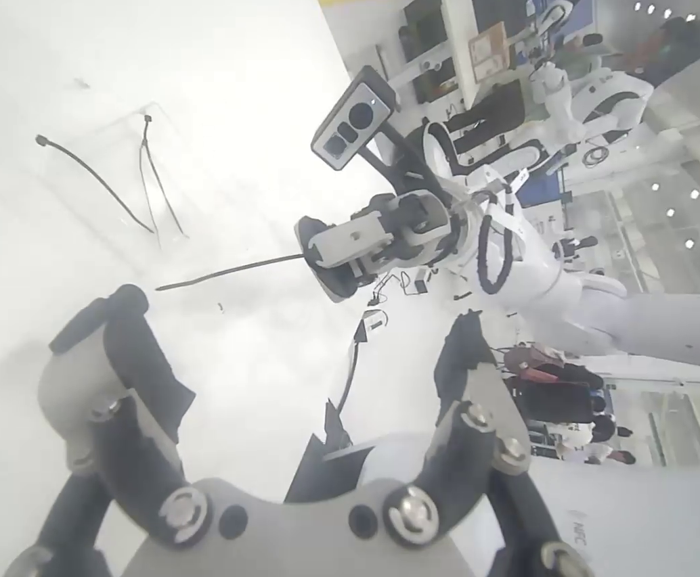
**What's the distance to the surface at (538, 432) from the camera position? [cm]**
342.0 cm.

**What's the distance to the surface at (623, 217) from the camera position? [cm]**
437.8 cm.

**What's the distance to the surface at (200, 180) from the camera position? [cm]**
29.7 cm.

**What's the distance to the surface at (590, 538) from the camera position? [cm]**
28.2 cm.

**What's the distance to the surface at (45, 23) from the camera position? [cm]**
20.4 cm.

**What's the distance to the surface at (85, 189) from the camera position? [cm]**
20.9 cm.

